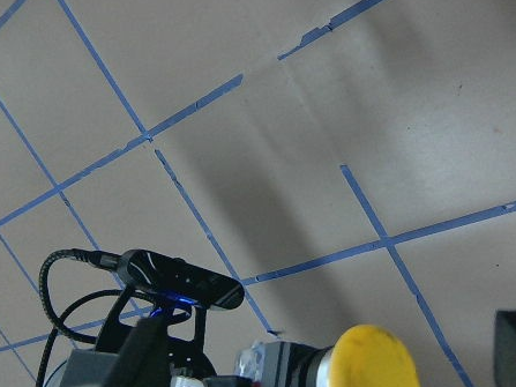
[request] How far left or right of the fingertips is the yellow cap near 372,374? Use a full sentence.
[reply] The horizontal offset in the image from the tool tip to the yellow cap near 372,374 is 2.1 centimetres right.
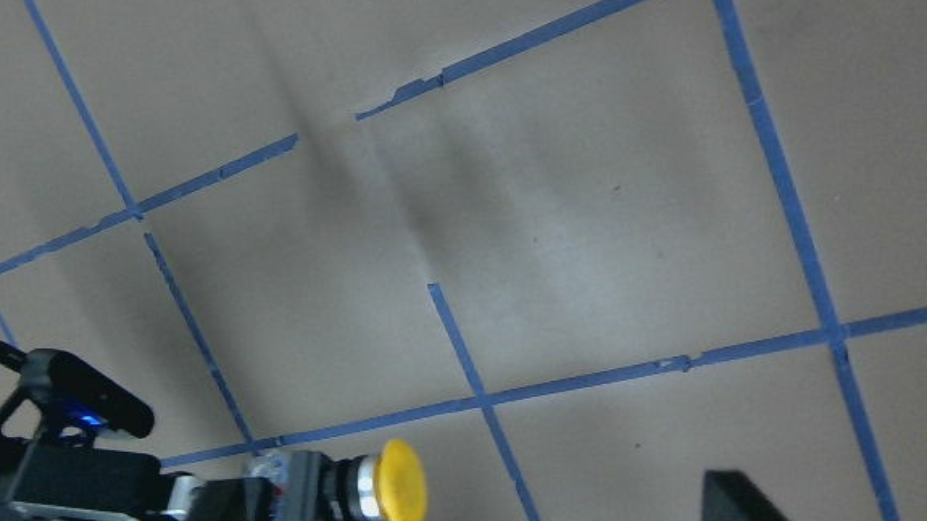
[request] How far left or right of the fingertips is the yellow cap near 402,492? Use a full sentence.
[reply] The horizontal offset in the image from the tool tip to the yellow cap near 402,492 is 1.8 centimetres left.
